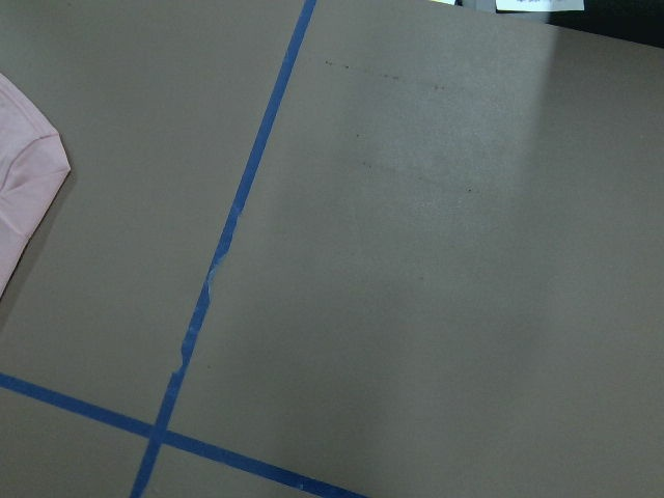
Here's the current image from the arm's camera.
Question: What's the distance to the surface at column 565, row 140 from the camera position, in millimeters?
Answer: Roughly 382 mm

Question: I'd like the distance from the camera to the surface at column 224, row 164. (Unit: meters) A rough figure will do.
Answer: Roughly 0.40 m

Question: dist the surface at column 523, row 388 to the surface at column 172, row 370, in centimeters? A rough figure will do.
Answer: Roughly 26 cm

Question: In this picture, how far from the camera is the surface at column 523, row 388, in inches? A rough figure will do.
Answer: Roughly 14 in

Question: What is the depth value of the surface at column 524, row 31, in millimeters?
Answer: Roughly 404 mm

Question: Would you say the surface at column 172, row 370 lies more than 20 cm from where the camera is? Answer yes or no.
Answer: Yes

